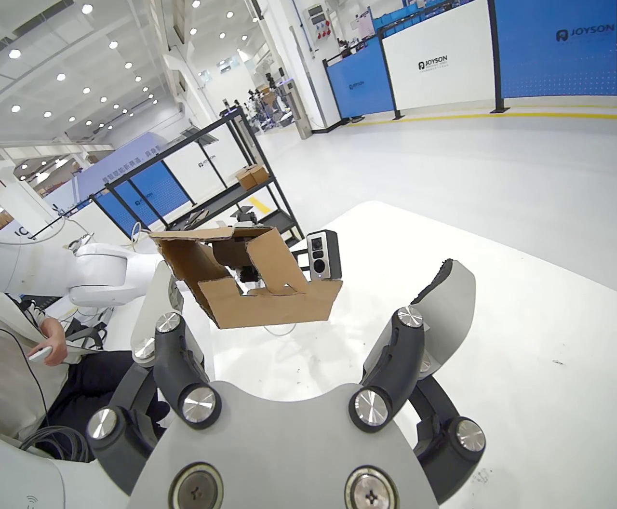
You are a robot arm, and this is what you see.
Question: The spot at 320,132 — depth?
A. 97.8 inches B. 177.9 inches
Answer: B. 177.9 inches

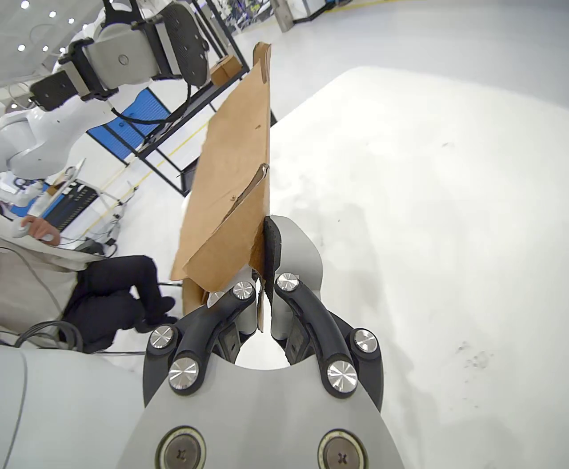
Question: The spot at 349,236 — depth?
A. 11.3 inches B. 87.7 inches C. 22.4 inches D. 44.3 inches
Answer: A. 11.3 inches

